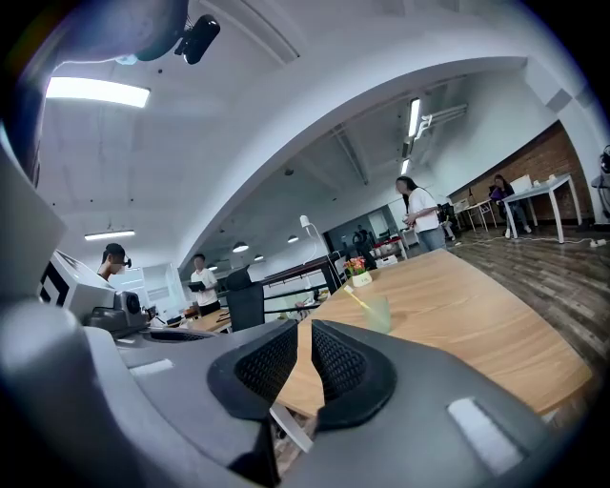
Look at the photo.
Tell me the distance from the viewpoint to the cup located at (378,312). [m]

approximately 0.350 m

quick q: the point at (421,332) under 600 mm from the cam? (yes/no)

yes

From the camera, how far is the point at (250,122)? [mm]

approximately 1508 mm

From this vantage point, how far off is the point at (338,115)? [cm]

approximately 101.8 cm

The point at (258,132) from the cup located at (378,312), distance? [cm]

approximately 207.8 cm

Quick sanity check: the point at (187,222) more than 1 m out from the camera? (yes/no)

yes

